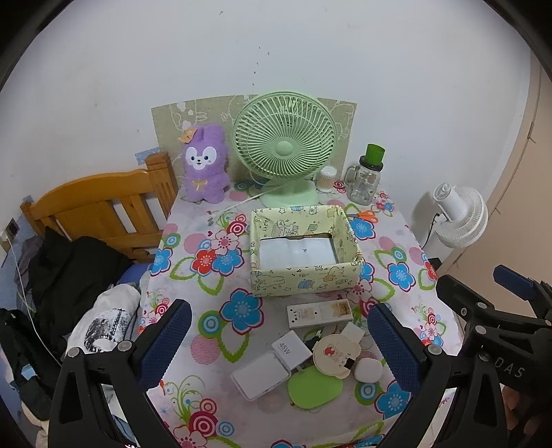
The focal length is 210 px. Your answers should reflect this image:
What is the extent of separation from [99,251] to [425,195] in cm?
149.2

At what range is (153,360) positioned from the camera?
2.60 inches

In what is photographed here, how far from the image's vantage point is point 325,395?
277 millimetres

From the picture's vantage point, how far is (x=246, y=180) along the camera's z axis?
0.676 m

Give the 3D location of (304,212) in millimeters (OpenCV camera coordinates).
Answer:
(56, -60, 444)

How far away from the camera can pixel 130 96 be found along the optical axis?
0.387 m

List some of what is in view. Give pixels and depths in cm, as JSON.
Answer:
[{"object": "green oval lid", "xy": [315, 386], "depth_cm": 28.8}, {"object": "long white remote-like case", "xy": [319, 313], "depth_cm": 36.9}, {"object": "white floor fan", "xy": [459, 221], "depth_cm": 63.4}, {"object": "white charger block", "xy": [288, 350], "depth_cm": 31.4}, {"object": "green desk fan", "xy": [285, 148], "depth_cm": 38.4}, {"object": "yellow-green patterned box", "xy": [304, 279], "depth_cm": 36.2}]

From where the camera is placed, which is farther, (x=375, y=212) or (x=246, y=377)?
(x=375, y=212)

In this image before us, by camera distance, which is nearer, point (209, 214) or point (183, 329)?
point (183, 329)

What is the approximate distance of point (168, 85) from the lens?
40.0cm

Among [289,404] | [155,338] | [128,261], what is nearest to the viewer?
[155,338]

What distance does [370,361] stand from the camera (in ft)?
1.003

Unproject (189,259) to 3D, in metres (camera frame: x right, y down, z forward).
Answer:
(-0.206, 0.043, 0.460)

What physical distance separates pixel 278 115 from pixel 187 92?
1.025 ft

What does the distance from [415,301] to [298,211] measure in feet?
1.122

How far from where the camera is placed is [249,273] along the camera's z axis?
17.40 inches

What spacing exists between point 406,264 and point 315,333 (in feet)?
0.990

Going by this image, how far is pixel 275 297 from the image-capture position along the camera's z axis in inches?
16.03
